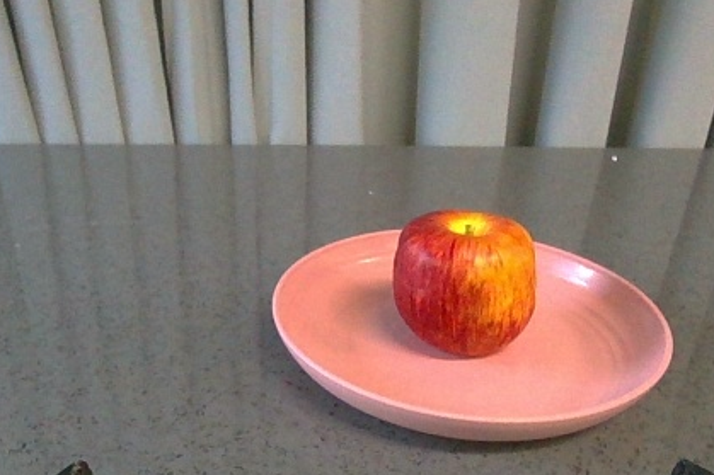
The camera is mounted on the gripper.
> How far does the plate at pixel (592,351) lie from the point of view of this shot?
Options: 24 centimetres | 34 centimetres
34 centimetres
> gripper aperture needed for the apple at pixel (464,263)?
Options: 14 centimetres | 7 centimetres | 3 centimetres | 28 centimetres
7 centimetres
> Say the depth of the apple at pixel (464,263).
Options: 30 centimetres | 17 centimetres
30 centimetres
